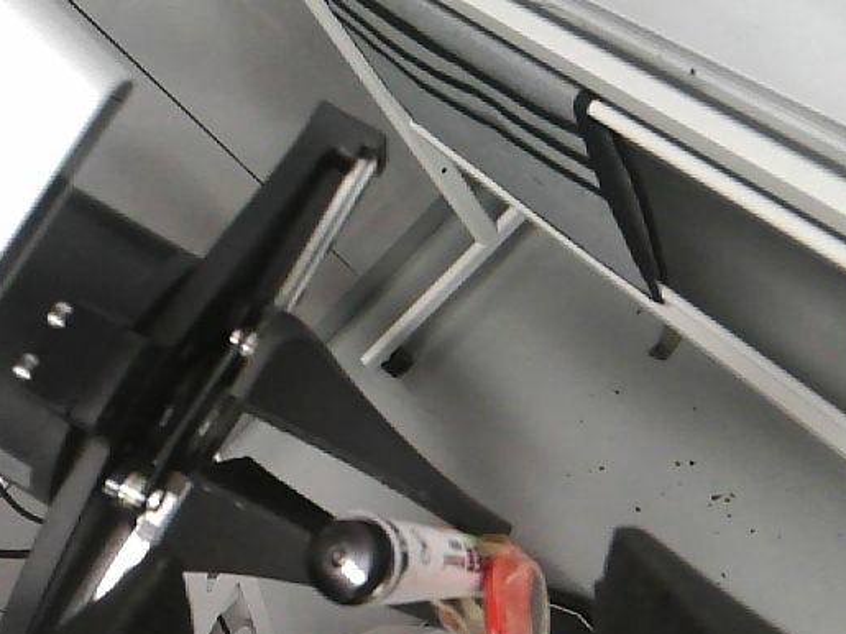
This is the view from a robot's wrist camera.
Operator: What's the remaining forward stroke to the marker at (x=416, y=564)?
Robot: 36 mm
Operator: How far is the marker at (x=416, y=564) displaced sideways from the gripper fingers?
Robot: right 3 mm
